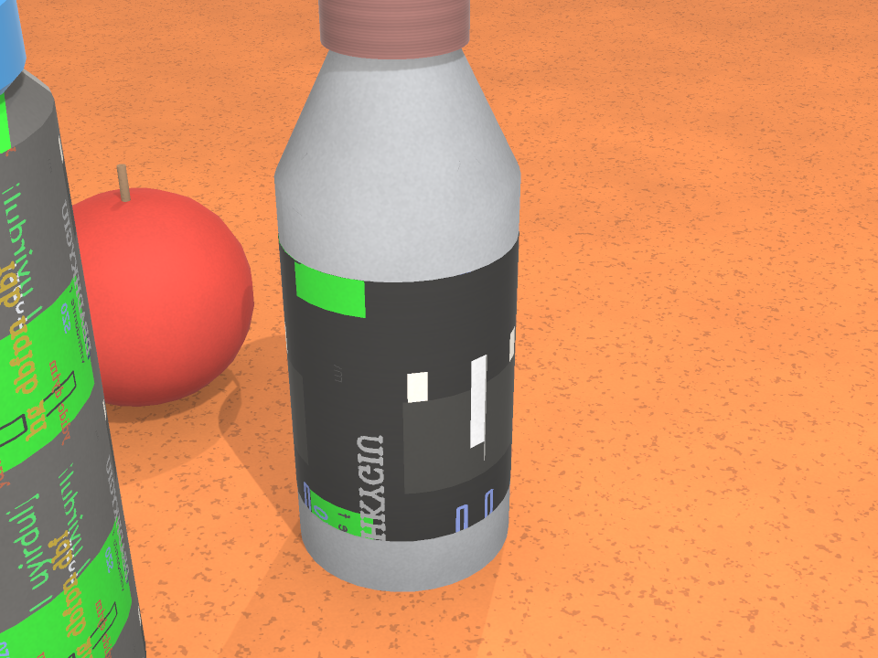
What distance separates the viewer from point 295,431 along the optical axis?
267 millimetres

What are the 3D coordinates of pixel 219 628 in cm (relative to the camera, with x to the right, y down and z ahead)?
(-4.9, 6.7, 25.8)

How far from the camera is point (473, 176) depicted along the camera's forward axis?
22.8 cm

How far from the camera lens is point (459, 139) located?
0.226 meters

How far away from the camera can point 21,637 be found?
0.193m

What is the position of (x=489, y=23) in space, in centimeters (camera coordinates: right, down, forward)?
(3.2, -19.3, 72.8)

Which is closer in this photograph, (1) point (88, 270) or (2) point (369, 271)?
(2) point (369, 271)

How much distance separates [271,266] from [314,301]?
7.34 inches

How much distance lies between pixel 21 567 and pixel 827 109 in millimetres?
493

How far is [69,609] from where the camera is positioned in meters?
0.201

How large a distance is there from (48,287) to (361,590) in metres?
0.119

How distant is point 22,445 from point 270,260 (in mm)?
248

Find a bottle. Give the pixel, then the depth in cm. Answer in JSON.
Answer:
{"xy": [400, 300], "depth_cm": 23.1}

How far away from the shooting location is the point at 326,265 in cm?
23.2

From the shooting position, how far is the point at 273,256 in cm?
42.8

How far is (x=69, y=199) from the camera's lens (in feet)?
0.630

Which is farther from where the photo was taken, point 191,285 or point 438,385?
point 191,285

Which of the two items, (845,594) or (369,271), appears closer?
(369,271)
